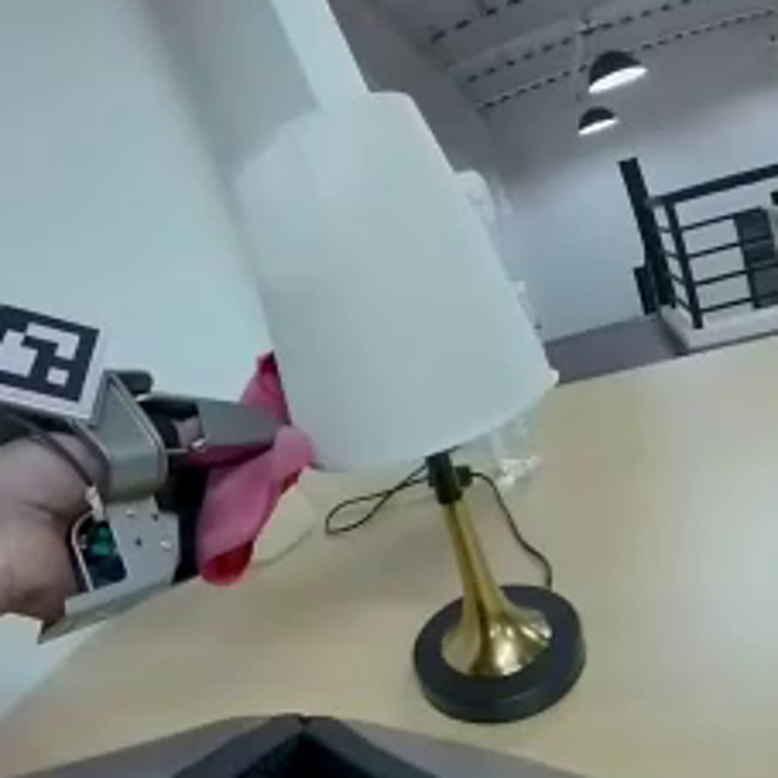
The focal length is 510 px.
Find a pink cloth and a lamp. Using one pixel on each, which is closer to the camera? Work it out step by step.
Pink cloth: pixel (238, 495), depth ≈ 28.1 cm
Lamp: pixel (406, 347), depth ≈ 23.7 cm
Compare the depths: 23.7 < 28.1
Closer to the camera: lamp
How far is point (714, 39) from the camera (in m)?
3.473
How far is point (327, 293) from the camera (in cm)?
24.3
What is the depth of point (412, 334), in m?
0.236
